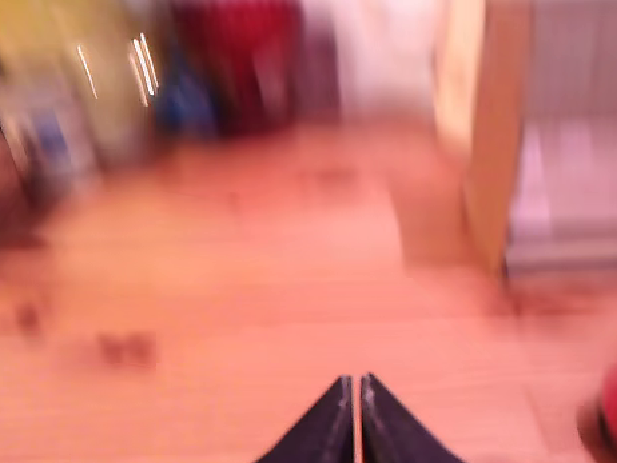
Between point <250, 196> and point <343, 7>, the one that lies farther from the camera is point <343, 7>.
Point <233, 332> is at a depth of 0.348 meters.
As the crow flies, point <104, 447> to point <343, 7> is 0.482 meters.
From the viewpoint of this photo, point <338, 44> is 0.631 meters away.
